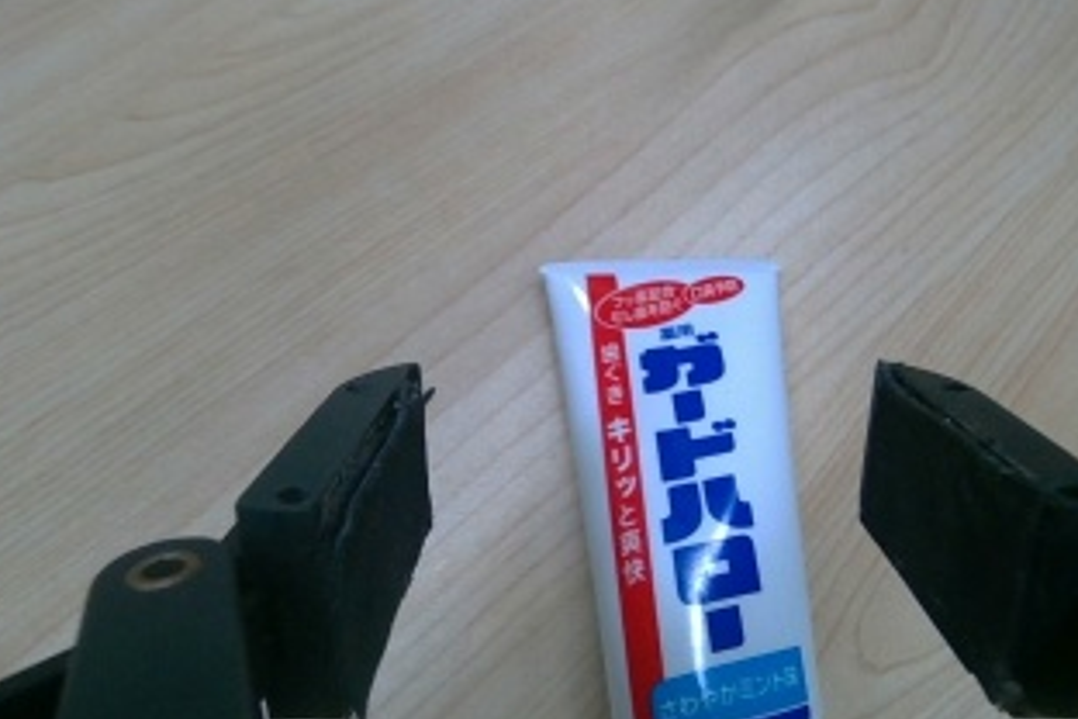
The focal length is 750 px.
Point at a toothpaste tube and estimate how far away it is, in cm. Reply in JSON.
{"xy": [665, 323], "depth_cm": 17.9}
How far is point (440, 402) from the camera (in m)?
0.188
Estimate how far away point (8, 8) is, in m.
0.215
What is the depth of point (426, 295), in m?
0.195
